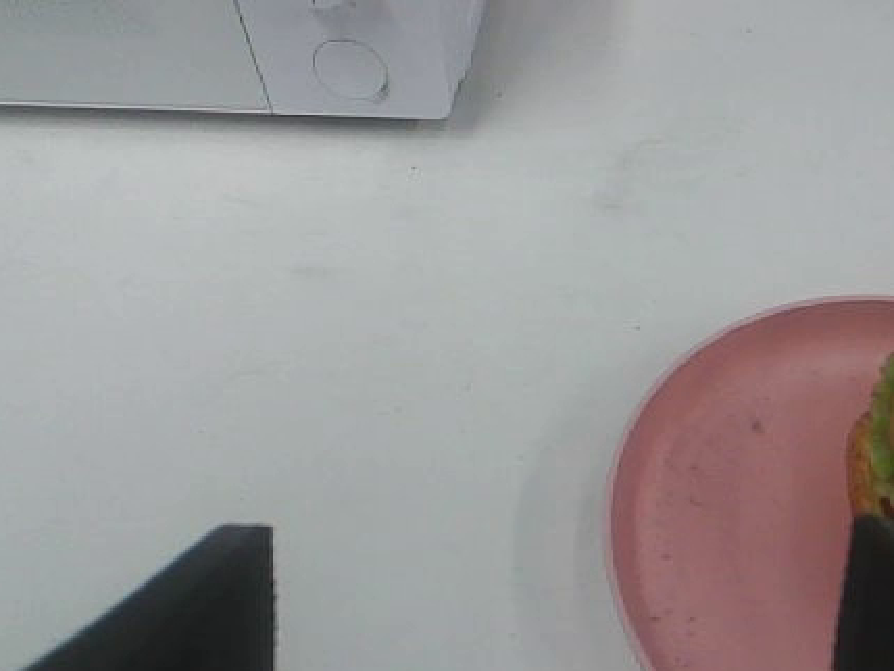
Could you tell me the width of the round button at (351, 69)?
1. 1.4 in
2. 0.8 in
3. 0.3 in
4. 0.5 in
Answer: 1. 1.4 in
How far is the round button at (351, 69) from me, looking through this camera?
1. 31.9 in
2. 19.9 in
3. 51.2 in
4. 82.1 in
Answer: 2. 19.9 in
What depth would a depth sensor at the camera report for the pink plate?
1. 32.8 in
2. 7.4 in
3. 15.6 in
Answer: 3. 15.6 in
